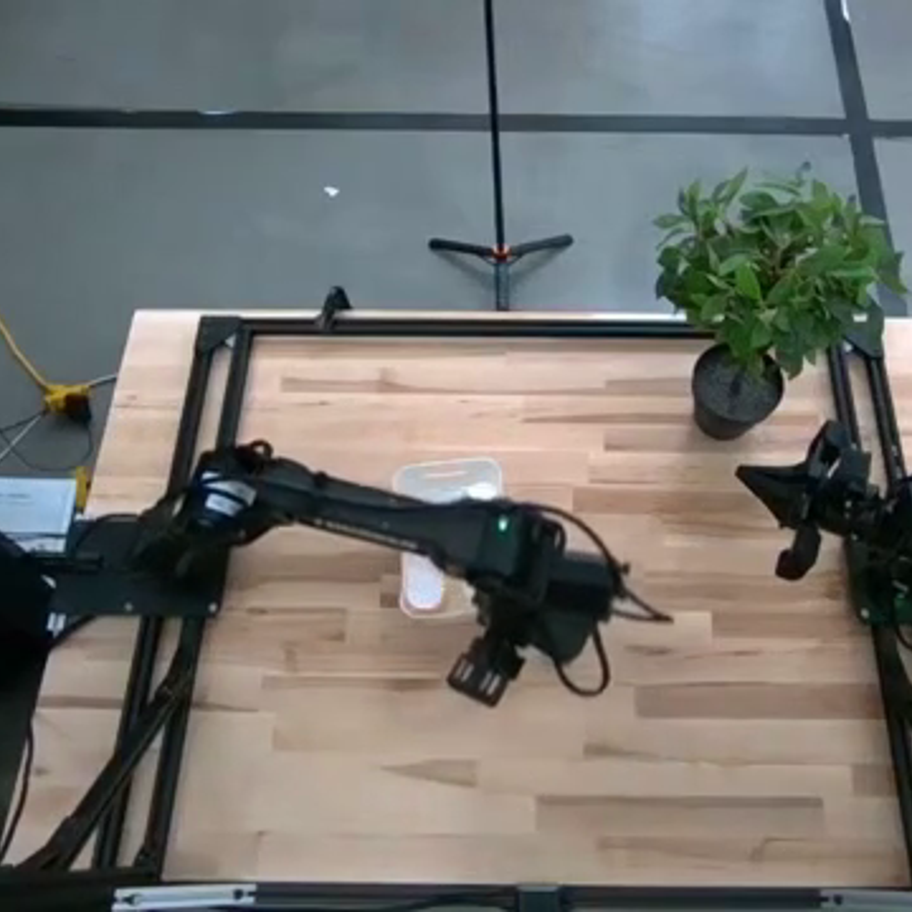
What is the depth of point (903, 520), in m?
0.817
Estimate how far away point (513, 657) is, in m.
0.809
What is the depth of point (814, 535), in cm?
83.3
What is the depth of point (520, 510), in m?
0.702
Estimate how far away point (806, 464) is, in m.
0.883
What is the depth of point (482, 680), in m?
0.783
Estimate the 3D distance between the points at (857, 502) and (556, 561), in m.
0.321
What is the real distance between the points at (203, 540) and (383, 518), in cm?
16.9
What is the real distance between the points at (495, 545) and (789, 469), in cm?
39.3
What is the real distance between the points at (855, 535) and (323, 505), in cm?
56.2
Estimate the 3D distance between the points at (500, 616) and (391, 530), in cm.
16.6
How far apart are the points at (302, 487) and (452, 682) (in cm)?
25.5
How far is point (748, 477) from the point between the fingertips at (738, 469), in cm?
1.6
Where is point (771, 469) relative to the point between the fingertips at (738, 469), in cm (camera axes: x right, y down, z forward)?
3.4, 0.0, -0.9
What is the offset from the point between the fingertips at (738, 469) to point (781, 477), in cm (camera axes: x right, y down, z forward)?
4.5, 0.8, -1.2
